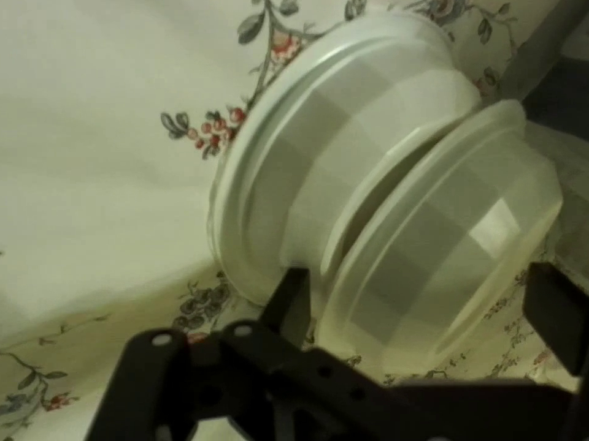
Question: Of the two, the spot at pixel [259, 204] and the spot at pixel [492, 78], which is closest to the camera?
Answer: the spot at pixel [259, 204]

Question: Given the spot at pixel [24, 297] and the spot at pixel [226, 253], return the one farther from the camera.
Answer: the spot at pixel [226, 253]

Question: What's the length of the vector from the spot at pixel [276, 215] to the spot at pixel [226, 253]?
Answer: 0.023m

Question: Is the spot at pixel [445, 117] at a shallower depth than the spot at pixel [313, 404]? (yes/no)
Answer: no

Question: How far is the spot at pixel [276, 215] from where the picture was taken?
Answer: 0.151m

Question: How far is the spot at pixel [24, 297] from the spot at pixel [259, 204]?
Answer: 0.071m

